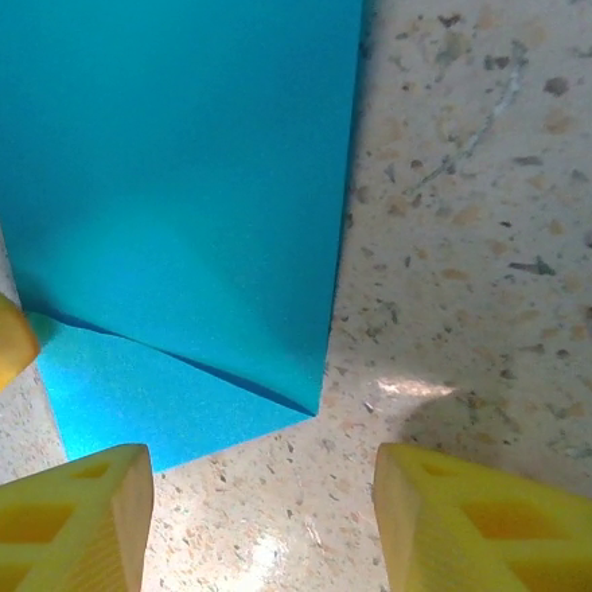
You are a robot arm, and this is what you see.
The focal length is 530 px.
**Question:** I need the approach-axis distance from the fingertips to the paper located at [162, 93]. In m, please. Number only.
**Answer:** 0.04

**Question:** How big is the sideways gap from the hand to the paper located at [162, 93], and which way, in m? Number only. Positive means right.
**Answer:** -0.02

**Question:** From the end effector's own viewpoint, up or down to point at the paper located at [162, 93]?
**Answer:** up

